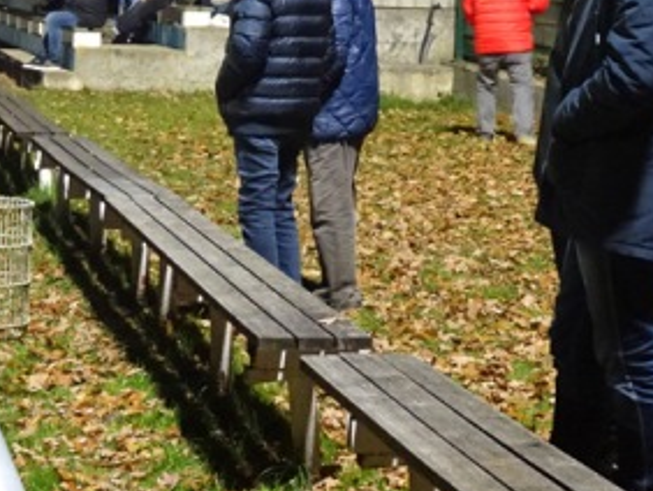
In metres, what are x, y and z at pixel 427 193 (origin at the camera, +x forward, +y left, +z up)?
(14.06, -0.65, 0.34)

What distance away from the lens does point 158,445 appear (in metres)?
7.36

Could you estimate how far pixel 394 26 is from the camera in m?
22.2

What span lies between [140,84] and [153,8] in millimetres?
1531

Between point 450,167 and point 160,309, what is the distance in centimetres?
669

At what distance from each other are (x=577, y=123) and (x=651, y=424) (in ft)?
2.54

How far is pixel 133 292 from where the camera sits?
10.1m

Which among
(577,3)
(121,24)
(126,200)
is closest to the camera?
(577,3)

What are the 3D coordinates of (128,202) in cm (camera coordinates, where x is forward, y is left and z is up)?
(1017, 92, 20)

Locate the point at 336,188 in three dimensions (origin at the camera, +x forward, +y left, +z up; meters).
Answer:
(9.11, -0.04, 0.24)

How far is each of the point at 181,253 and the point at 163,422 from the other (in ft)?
3.50

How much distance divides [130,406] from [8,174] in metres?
7.43

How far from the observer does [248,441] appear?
7.35 meters

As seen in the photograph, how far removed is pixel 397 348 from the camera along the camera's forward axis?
29.1 ft

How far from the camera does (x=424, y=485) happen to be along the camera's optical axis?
219 inches

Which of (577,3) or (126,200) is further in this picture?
(126,200)

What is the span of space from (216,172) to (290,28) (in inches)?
247

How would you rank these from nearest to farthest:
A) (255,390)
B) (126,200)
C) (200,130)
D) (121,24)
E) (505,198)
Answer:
1. (255,390)
2. (126,200)
3. (505,198)
4. (200,130)
5. (121,24)

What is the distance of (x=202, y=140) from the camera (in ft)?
56.3

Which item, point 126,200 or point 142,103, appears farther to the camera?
point 142,103

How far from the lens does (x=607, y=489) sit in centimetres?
502

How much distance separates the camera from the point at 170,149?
16.4 meters
